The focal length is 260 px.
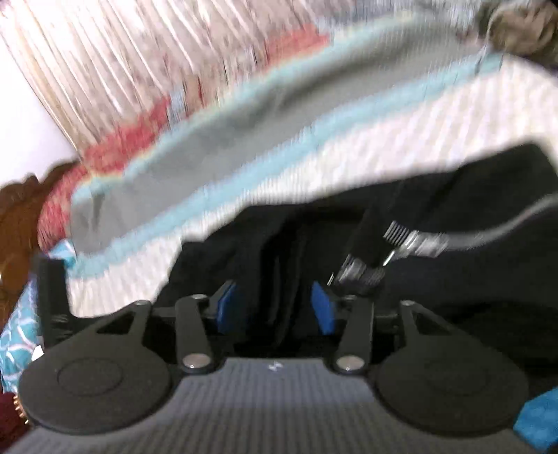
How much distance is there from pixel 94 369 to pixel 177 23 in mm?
1284

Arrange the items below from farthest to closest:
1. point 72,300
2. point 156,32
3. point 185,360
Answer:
point 156,32
point 72,300
point 185,360

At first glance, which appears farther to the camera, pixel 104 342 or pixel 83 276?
pixel 83 276

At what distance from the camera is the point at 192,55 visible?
0.977 metres

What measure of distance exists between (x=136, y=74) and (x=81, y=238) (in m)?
0.819

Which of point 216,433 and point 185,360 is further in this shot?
point 185,360

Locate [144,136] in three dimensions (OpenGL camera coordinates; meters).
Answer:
(-0.502, 0.353, -0.911)

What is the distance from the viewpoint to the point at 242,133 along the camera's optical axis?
56.2 centimetres

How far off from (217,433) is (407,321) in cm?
6.4

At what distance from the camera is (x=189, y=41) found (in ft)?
3.037

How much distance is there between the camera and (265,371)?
0.054 meters

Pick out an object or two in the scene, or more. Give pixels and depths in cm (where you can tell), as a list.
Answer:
- pants [435,195]
- curtain [105,63]: 90.4 cm
- metal connector [418,241]

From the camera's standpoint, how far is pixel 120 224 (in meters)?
0.659

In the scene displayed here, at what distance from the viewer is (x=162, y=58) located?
959mm

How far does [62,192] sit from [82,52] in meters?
0.724

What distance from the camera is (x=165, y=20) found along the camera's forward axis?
2.708 ft

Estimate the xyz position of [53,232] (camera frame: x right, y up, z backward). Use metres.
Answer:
(-0.798, -0.027, -0.713)

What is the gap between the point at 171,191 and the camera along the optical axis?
1.970 ft
